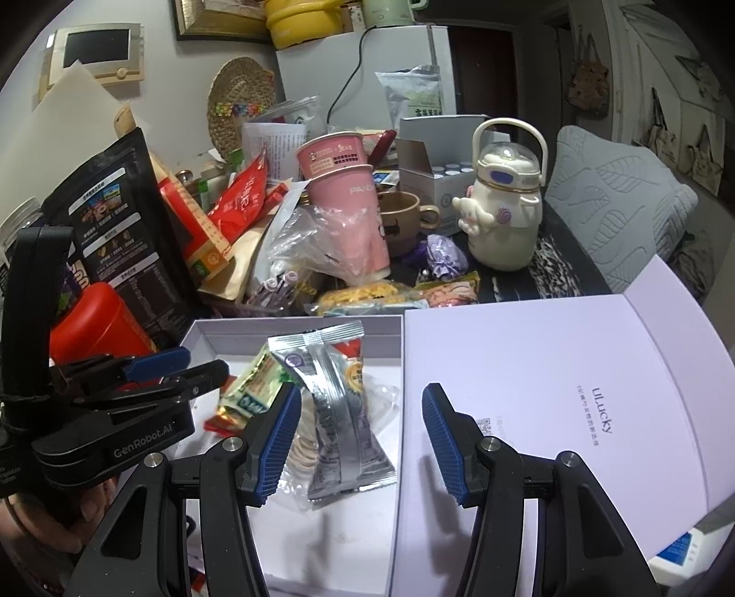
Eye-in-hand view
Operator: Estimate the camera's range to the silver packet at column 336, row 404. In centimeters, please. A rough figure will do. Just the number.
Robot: 17
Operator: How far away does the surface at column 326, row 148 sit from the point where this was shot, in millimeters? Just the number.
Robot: 271
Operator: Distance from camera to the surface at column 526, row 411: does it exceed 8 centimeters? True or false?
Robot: true
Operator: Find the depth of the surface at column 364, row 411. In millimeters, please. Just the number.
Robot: 173
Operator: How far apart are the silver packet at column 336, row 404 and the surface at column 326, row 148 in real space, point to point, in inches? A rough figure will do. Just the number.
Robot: 10
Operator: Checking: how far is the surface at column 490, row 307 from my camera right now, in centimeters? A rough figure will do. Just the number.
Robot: 21
